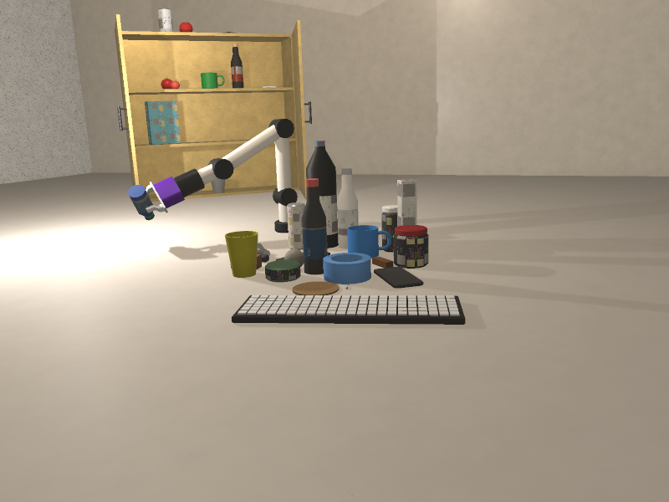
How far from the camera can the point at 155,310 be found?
3.791 feet

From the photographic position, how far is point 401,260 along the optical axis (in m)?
1.406

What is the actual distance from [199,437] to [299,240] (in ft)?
3.278

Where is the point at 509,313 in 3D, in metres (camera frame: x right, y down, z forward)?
(0.332, 0.118, 1.067)

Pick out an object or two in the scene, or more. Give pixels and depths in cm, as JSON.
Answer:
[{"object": "jar", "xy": [411, 246], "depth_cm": 138.9}, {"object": "can", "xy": [283, 270], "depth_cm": 131.8}, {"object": "keyboard", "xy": [351, 309], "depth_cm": 106.6}]

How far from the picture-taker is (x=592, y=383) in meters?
0.780

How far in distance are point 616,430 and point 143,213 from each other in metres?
1.414

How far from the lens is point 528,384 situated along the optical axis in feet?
2.574

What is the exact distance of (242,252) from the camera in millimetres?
1357

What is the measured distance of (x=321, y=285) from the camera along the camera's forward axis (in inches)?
50.19

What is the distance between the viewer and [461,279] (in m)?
1.295

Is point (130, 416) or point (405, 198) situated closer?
point (130, 416)

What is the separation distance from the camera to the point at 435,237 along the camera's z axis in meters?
1.762

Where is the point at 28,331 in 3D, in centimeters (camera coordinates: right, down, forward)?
(-57.7, 15.2, 106.2)

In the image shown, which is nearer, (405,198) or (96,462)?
(96,462)

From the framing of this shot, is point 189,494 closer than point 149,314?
Yes

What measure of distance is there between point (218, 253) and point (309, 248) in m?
0.398

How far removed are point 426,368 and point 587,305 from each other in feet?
1.430
